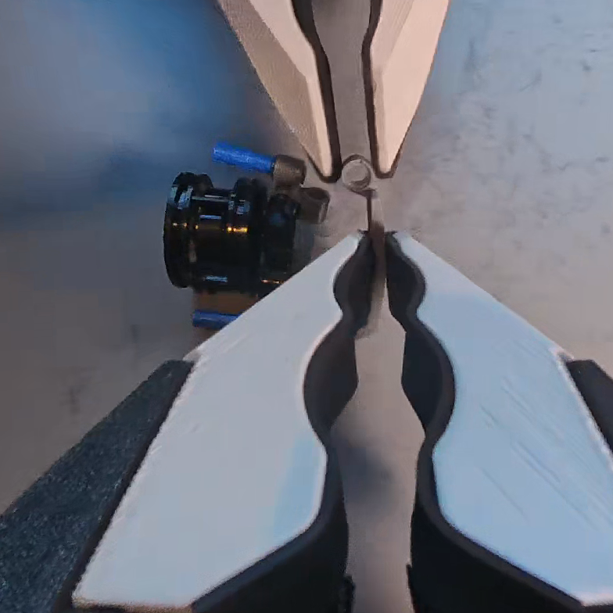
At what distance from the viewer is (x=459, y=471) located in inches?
2.98

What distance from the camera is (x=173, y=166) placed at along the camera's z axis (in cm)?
19.7

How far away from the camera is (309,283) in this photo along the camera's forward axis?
0.115 meters

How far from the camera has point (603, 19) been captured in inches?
8.11

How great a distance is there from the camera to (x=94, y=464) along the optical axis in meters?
0.082

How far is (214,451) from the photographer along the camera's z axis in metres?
0.082

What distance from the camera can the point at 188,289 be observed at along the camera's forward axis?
7.21 inches

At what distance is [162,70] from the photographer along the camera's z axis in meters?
0.209
